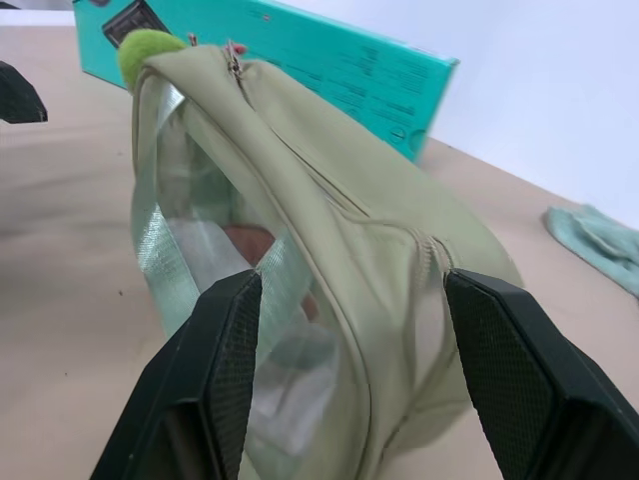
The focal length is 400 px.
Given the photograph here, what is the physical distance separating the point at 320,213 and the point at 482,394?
70 millimetres

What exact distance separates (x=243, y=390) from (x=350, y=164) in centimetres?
10.2

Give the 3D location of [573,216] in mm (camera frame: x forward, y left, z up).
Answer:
(469, -313, 28)

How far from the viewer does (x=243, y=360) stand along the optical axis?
0.250ft

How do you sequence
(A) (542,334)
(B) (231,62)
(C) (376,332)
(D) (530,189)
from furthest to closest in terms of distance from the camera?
(D) (530,189), (B) (231,62), (C) (376,332), (A) (542,334)

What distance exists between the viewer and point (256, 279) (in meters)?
0.093

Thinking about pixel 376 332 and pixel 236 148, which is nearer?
pixel 376 332

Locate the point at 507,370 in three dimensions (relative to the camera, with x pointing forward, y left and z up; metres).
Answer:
(0.071, -0.035, -0.024)

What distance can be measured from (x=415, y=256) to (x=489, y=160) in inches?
23.07

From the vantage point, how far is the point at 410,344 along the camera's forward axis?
0.347ft

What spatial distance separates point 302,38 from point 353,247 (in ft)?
1.205

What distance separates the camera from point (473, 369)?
0.084 m

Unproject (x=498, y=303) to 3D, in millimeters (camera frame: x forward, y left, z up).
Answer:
(76, -36, -13)

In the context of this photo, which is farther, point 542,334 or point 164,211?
point 164,211

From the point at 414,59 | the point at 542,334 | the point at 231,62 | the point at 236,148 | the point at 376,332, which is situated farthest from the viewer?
the point at 414,59

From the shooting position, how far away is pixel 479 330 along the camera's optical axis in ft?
0.268

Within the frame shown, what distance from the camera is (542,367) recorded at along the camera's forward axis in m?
0.063

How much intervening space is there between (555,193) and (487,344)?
2.033 feet

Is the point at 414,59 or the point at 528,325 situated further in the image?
the point at 414,59

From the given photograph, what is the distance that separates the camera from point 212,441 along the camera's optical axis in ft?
0.202

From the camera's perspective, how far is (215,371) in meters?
0.062

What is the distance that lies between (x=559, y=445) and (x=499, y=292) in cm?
2.8

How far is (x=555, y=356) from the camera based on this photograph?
0.064 m
